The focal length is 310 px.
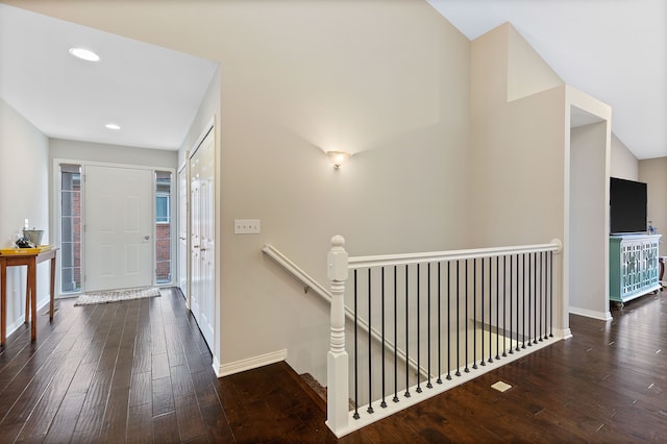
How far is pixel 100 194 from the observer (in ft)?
16.0

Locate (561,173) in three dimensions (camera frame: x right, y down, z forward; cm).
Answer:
(232, -49, 317)

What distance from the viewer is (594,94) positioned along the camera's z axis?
181 inches

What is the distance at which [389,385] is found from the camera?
11.1 ft

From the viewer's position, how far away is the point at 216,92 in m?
2.51

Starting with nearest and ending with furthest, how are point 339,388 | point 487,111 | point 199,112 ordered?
1. point 339,388
2. point 199,112
3. point 487,111

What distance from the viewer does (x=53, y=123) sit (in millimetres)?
3861

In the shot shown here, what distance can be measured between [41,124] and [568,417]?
595cm

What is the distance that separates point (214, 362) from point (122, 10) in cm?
264

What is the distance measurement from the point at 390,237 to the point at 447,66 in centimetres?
238

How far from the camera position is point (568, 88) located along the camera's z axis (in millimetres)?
3164

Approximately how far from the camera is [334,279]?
174 cm

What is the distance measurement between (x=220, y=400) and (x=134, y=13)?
2689 mm

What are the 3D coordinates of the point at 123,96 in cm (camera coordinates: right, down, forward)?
(-206, -123, 306)

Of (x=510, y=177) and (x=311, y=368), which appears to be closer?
(x=311, y=368)

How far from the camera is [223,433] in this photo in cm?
171

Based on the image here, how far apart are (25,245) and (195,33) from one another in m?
2.78

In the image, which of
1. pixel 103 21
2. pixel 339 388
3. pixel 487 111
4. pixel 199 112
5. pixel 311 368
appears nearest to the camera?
pixel 339 388

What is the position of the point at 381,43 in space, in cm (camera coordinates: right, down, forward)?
(52, -192, 334)

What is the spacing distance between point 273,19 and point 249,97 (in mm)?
721

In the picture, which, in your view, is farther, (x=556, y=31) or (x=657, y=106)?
(x=657, y=106)

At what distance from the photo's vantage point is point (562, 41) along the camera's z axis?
3846 millimetres

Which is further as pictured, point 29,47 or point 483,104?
point 483,104
